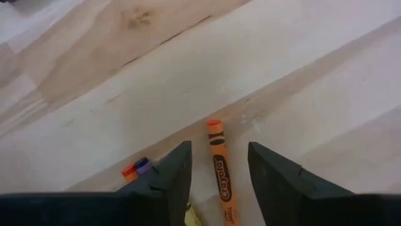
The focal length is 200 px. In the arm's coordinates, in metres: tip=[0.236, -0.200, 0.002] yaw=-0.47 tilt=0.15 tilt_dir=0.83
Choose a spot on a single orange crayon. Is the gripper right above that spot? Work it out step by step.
Single orange crayon: at (220, 177)
Where the gripper would land: (220, 149)
Gap right in the image ≈ 0.000 m
Gap up in the image ≈ -0.017 m
Image right, in the arm's axes = (cos(yaw), sin(yaw)) = (cos(-0.47), sin(-0.47)) = (0.892, -0.453)
Image up, in the arm's axes = (-sin(yaw), cos(yaw)) = (0.453, 0.892)
Move = gap right · image right + gap up · image up = 0.000 · (0.892, -0.453) + (-0.017) · (0.453, 0.892) = (-0.008, -0.015) m
New position = tip + move = (0.236, -0.200) + (-0.008, -0.015) = (0.228, -0.215) m
Length of the move = √((-0.008)² + (-0.015)²) = 0.017 m
Lined up (within 0.02 m)? 0.017 < 0.02, so yes
